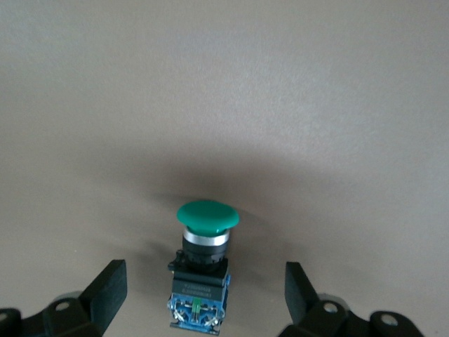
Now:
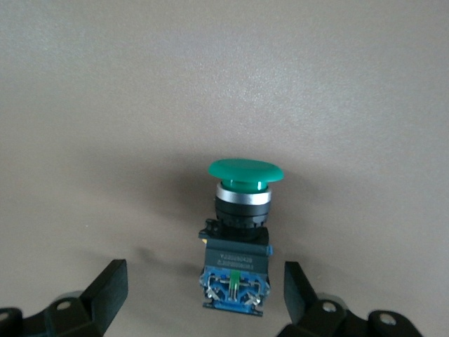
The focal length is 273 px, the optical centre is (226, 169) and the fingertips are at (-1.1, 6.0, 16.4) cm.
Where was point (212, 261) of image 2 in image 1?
[178, 290]
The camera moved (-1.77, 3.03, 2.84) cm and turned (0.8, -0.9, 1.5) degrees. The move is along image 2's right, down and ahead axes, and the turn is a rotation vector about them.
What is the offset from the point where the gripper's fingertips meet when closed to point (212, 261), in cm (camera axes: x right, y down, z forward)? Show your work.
Match in image 1: (178, 290)
Lens distortion: small
With the camera's turn undone = (178, 290) rotated by (-0.8, 0.9, -1.5) degrees = (185, 295)
Parallax in y = 295 - 261 = 34 px
Pixels from centre = 295 - 169 = 126 px
Depth = (focal length · move down - pixels from centre · move ahead) / parallax = (273 · 3.03 - 126 · 2.84) / 34 = (827.19 - 357.84) / 34 = 469.35 / 34 = 13.8 cm
Right of the camera = (x - centre x) · depth / focal length = (212 - 226) · 13.8 / 273 = -0.7 cm
Down from the camera = (y - centre y) · depth / focal length = (261 - 169) · 13.8 / 273 = 4.7 cm
Offset = (right, down, depth) - fingertips = (-0.7, 4.7, 13.8) - (-1.1, 6.0, 16.4) = (0.4, -1.3, -2.6) cm
Between the fingers? maybe
